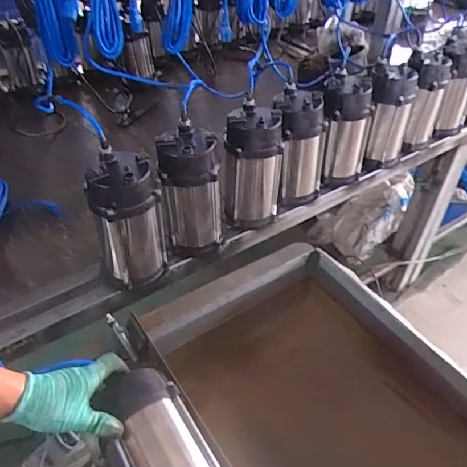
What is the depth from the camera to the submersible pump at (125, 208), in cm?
85.9
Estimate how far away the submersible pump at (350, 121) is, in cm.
115.8
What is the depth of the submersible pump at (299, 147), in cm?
108.5
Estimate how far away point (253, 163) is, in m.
0.955
